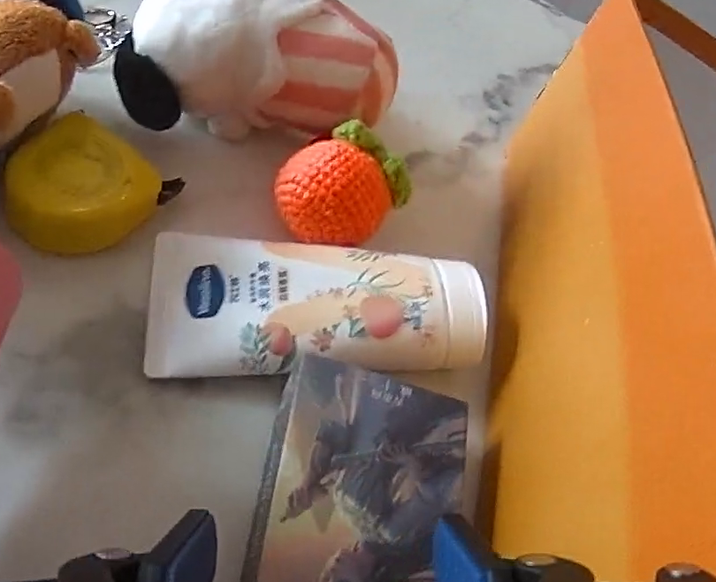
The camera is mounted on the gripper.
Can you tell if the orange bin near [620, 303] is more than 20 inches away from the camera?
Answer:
No.
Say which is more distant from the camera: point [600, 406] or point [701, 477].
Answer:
point [600, 406]
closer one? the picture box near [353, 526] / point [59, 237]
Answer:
picture box near [353, 526]
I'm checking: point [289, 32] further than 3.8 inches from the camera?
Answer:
Yes.
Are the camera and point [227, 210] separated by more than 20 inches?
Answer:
No.
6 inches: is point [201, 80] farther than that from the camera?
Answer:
Yes.
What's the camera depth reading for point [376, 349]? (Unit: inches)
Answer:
8.4
